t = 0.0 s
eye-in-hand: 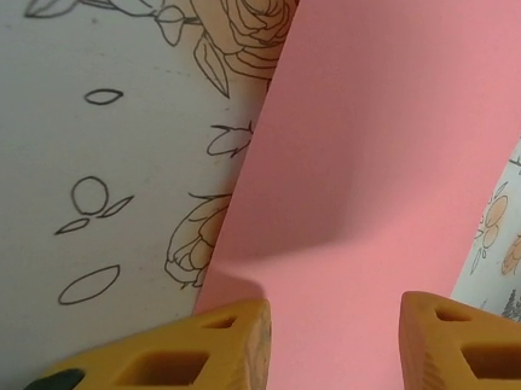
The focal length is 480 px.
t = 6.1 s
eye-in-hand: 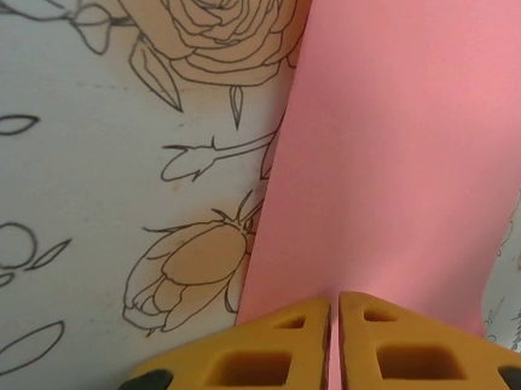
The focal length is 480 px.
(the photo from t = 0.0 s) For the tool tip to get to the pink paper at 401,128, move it 1.4 centimeters to the right, 3.1 centimeters up and 2.2 centimeters forward.
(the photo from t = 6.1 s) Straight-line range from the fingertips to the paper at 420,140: 3.9 centimeters.
